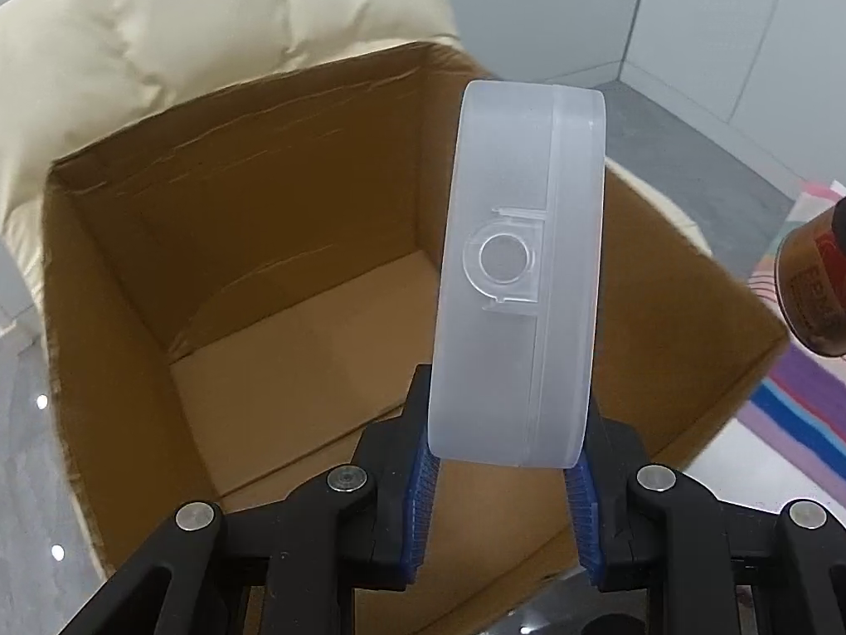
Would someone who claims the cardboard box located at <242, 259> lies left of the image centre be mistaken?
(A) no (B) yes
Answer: (A)
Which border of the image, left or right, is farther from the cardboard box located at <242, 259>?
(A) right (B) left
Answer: (A)
